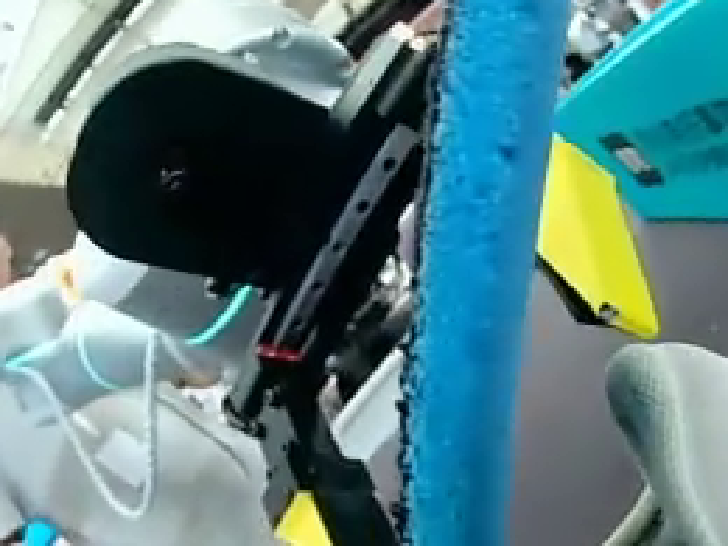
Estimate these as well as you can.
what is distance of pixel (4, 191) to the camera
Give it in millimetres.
approx. 5129 millimetres
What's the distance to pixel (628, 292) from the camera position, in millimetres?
approx. 102 millimetres
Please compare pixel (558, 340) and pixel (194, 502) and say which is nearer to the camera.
pixel (558, 340)
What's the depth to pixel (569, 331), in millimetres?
approx. 487 millimetres
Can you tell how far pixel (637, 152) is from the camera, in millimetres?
approx. 411 millimetres
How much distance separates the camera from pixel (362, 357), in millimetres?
approx. 1340 millimetres
